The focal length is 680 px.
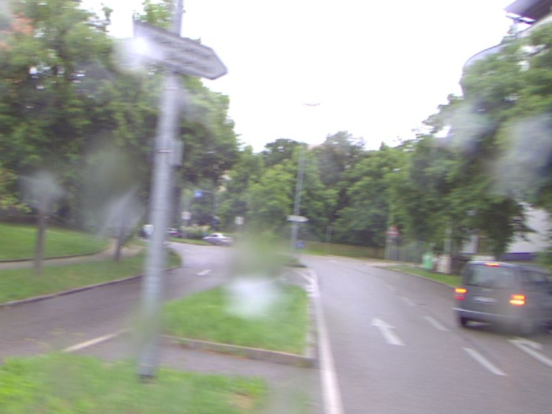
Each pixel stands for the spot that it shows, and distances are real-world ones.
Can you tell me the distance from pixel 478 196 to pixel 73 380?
31.6 m

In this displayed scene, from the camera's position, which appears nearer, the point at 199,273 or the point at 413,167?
the point at 199,273

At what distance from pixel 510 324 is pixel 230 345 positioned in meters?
9.98

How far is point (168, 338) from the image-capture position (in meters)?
11.2

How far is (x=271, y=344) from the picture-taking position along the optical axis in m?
10.8

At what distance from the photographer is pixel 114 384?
249 inches

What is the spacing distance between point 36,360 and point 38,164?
1162cm

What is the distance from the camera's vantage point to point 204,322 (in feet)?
38.0

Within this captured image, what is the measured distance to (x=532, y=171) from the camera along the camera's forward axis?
30544 mm

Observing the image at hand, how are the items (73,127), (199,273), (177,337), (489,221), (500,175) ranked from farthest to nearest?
(489,221)
(500,175)
(199,273)
(73,127)
(177,337)

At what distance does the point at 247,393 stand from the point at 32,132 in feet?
43.5

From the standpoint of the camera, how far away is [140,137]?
2659cm

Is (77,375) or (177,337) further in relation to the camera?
(177,337)

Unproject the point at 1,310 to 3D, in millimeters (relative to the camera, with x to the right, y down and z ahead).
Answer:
(-6124, 2188, 14271)

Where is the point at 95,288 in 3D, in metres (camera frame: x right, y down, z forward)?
(-5.58, 2.39, 20.28)

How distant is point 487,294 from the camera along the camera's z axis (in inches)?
734

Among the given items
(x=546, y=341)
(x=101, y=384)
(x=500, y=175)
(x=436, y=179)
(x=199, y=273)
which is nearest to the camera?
(x=101, y=384)

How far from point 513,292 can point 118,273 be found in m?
13.4

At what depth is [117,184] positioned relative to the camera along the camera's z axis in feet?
83.2

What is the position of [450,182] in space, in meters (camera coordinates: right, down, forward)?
(8.85, -1.10, 37.90)

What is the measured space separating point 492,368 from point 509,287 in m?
6.54

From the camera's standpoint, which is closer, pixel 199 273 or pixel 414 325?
pixel 414 325

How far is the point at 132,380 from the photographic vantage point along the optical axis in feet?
21.4
